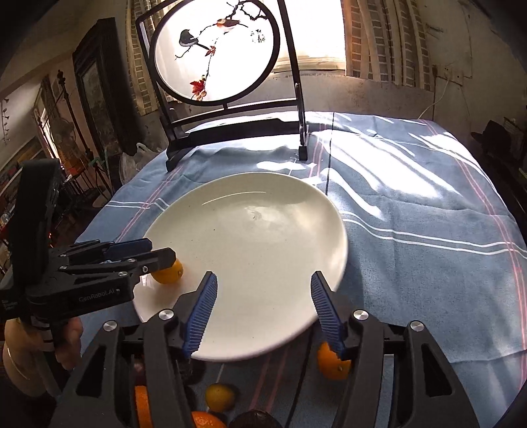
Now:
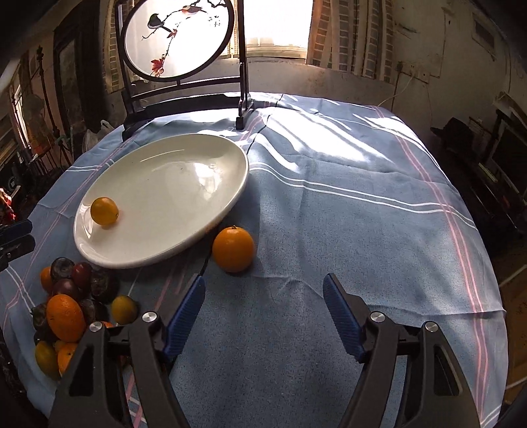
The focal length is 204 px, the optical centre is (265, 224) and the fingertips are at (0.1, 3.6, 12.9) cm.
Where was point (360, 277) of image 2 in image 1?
[448, 336]
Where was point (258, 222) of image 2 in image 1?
[361, 291]
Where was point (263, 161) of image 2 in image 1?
[348, 209]
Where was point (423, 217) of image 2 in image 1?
[493, 259]
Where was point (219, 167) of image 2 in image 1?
[301, 216]
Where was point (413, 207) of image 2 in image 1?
[484, 248]
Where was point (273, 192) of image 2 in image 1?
[371, 254]
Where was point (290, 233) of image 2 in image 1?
[394, 304]
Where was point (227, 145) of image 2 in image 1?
[306, 190]
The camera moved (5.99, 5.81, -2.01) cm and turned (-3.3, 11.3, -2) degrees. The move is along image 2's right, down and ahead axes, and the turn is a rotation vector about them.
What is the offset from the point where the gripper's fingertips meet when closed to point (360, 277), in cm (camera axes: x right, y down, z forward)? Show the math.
Same point in image 1: (448, 336)
Lens distortion: too large to triangulate
Depth: about 17.0 cm
Right of the camera: about 8.9 cm
Down from the camera: about 4.9 cm
From the fingertips = (right, down, depth) - fingertips = (8.9, 4.9, 17.0) - (0.1, 3.6, 12.9) = (8.8, 1.3, 4.1) cm
Would the fingertips close on that exact spot? no
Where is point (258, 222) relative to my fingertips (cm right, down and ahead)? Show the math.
Same point in image 1: (361, 291)
Lens distortion: too large to triangulate
Depth: about 20.6 cm
Right of the camera = (x - centre x) * depth / focal length = (258 - 265) * 20.6 / 204 = -0.7 cm
Down from the camera = (y - centre y) * depth / focal length = (222 - 224) * 20.6 / 204 = -0.2 cm
From the fingertips = (right, down, depth) - fingertips = (-0.7, -0.2, 20.6) - (0.1, 3.6, 12.9) = (-0.8, -3.8, 7.7) cm
Would the fingertips close on that exact spot? no
